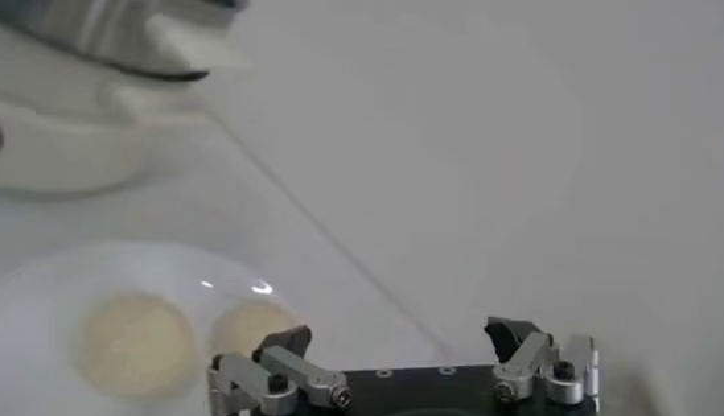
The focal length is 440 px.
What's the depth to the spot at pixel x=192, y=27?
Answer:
0.346 metres.
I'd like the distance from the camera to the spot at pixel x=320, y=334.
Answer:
0.513 metres.
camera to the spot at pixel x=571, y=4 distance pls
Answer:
0.521 metres.
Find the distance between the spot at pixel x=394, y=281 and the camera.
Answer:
0.677 metres.
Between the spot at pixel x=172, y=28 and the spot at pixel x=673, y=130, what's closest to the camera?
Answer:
The spot at pixel x=172, y=28.
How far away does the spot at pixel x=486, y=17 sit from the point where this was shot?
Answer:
0.556 metres.
